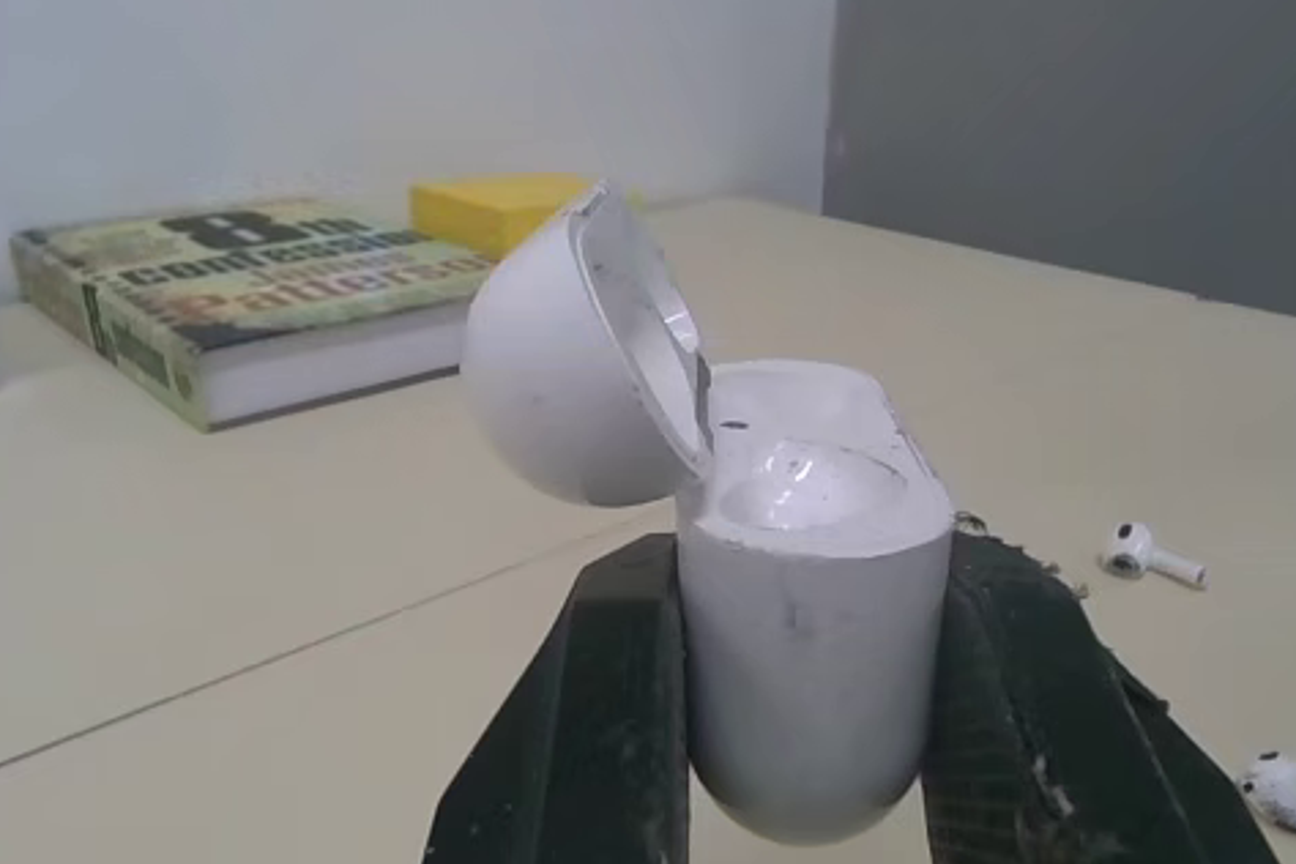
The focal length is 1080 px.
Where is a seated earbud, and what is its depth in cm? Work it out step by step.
Location: (1130, 553)
Edges: (1112, 541), (1202, 587)
Apparent size = √((1202 − 1112)² + (587 − 541)²) = 101 px
True size ≈ 2.9 cm
Depth = focal length × true size ÷ apparent size = 1080 × 2.9 ÷ 101 = 31.0 cm
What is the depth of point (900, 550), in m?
0.07
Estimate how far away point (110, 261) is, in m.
0.48
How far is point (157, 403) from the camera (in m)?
0.42
